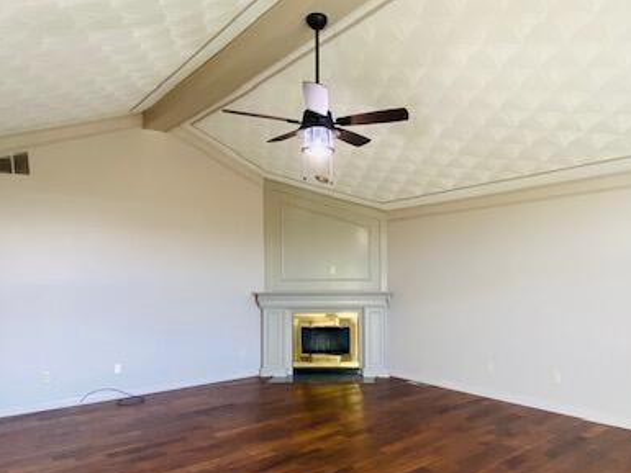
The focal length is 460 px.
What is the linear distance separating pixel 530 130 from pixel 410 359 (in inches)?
139

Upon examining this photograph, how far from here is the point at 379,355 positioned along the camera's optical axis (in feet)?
20.8

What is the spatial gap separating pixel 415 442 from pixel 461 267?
2566mm

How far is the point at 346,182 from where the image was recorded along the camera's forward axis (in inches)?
234

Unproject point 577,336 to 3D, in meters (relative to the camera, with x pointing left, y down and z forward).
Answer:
(-2.70, 1.03, 4.33)

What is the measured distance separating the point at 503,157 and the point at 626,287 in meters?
1.70

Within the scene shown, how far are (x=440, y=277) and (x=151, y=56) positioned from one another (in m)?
4.01

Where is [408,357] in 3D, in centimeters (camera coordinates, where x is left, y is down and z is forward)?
(-133, 172, 614)

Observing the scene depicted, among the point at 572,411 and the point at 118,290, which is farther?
the point at 118,290

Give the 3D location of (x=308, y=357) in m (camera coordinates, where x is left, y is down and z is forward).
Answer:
(0.06, 1.75, 6.39)

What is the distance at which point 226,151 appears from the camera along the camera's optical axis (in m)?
6.19

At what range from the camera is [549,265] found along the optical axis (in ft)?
15.2

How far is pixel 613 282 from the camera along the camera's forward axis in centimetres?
410

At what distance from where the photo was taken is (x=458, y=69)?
331 cm

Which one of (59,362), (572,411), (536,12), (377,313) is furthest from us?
(377,313)

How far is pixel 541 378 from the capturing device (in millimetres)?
4565

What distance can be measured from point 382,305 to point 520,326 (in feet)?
6.82

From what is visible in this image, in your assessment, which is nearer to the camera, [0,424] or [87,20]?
[87,20]

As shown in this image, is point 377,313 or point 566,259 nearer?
point 566,259

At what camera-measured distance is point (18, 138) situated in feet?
16.1

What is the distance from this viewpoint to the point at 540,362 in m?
4.61

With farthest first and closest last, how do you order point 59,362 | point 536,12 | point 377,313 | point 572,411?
1. point 377,313
2. point 59,362
3. point 572,411
4. point 536,12

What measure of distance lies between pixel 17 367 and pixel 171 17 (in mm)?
3772
